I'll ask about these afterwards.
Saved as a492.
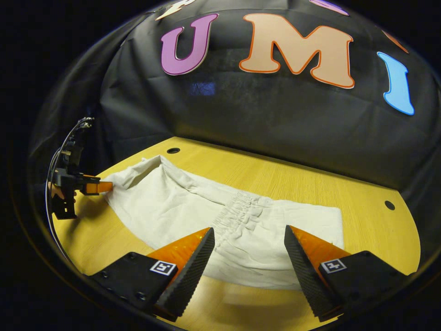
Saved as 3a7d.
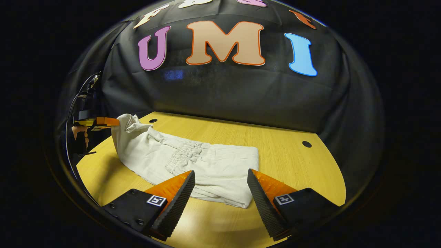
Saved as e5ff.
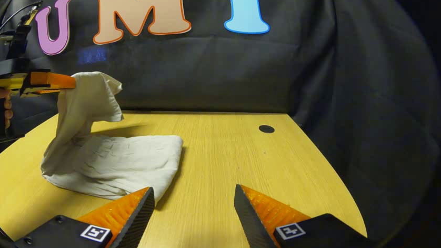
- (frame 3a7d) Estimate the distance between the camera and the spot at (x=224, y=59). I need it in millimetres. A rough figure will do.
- about 417 mm
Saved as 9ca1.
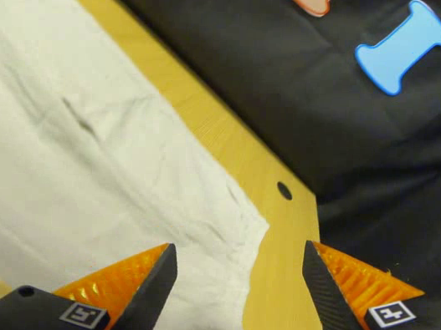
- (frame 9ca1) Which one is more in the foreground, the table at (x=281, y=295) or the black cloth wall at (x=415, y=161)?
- the table
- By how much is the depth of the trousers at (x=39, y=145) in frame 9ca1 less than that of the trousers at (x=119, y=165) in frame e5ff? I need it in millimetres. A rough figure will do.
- 111 mm
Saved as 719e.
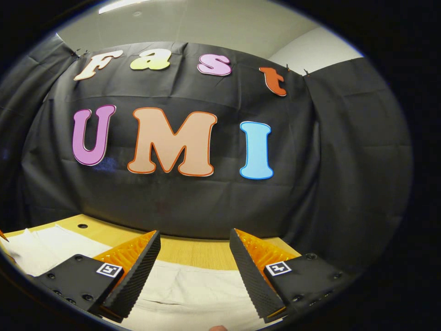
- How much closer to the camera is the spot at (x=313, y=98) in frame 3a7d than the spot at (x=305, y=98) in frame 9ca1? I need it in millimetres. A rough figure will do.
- 231 mm
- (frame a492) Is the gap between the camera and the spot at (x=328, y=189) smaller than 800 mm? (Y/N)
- Y
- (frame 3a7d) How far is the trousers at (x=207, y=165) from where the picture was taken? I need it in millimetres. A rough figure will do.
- about 302 mm
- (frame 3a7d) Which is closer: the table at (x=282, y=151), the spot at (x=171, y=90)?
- the table at (x=282, y=151)
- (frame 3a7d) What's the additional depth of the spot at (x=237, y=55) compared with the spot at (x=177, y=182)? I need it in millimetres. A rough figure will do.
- about 289 mm
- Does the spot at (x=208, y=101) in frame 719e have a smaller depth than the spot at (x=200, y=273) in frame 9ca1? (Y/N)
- N
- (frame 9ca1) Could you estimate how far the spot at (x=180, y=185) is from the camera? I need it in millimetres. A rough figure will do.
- about 350 mm
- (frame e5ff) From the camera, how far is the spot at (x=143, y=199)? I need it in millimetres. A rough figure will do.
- about 111 mm
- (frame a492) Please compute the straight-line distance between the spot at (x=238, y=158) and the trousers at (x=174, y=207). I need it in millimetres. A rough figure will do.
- about 328 mm
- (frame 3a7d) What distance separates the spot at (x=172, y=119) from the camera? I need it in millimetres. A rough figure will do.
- about 650 mm
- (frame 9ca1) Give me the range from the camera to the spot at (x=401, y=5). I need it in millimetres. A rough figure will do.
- about 427 mm
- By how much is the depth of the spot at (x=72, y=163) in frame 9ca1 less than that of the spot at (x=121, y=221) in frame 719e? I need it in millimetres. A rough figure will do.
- 282 mm
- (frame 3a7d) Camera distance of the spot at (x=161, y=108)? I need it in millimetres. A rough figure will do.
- about 675 mm
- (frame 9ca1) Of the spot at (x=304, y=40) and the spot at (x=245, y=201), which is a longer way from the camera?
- the spot at (x=304, y=40)
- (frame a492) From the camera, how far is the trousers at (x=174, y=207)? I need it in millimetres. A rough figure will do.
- about 308 mm
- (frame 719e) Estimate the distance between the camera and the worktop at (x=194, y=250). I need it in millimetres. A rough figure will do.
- about 480 mm
